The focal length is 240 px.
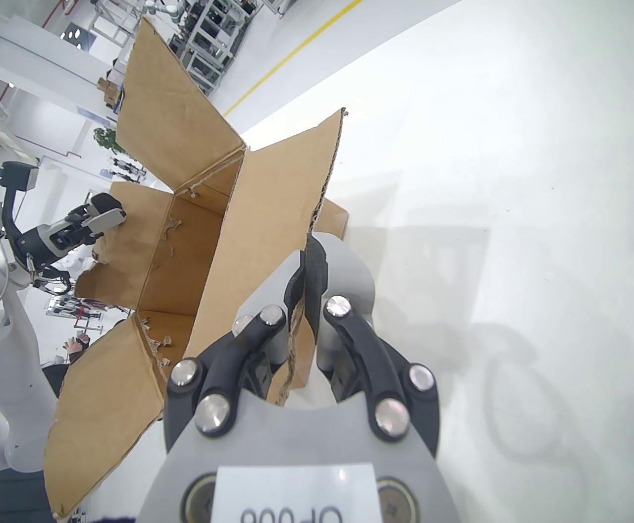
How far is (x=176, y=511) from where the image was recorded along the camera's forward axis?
4.3 centimetres

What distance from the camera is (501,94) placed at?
20.9cm

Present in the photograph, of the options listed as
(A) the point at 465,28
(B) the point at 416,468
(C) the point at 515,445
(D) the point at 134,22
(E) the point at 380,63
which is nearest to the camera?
(B) the point at 416,468

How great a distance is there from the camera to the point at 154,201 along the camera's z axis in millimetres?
399

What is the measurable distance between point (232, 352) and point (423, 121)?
0.316m

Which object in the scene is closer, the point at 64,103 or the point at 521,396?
the point at 521,396

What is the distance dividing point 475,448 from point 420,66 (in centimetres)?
41.1

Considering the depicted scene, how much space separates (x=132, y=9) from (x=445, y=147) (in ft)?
22.864

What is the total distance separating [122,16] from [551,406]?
7.322m

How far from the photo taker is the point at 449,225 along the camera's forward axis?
8.65 inches

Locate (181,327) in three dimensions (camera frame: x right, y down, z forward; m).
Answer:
(-0.198, 0.114, 0.374)

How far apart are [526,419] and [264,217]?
0.232 m

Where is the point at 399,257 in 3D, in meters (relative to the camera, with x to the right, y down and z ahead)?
(0.099, 0.003, 0.250)

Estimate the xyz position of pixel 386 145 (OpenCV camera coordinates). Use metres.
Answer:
(0.104, -0.142, 0.302)

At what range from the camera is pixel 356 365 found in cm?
7.0

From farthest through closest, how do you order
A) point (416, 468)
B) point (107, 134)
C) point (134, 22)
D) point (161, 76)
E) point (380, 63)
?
point (107, 134)
point (134, 22)
point (380, 63)
point (161, 76)
point (416, 468)

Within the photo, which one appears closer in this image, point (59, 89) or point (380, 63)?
point (380, 63)

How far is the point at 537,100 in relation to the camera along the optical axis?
0.607 feet

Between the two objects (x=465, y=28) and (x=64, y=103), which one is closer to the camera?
(x=465, y=28)

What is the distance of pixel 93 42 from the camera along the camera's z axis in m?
4.390

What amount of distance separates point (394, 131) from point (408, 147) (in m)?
0.040

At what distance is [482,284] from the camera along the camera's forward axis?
0.618 ft

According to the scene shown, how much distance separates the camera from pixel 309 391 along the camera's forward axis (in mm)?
281
